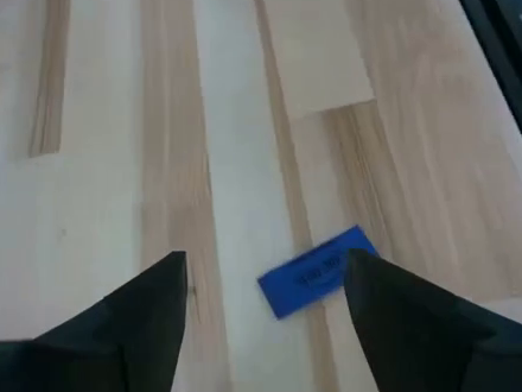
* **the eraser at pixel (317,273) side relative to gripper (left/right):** right
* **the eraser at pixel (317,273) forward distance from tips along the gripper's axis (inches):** 1.8
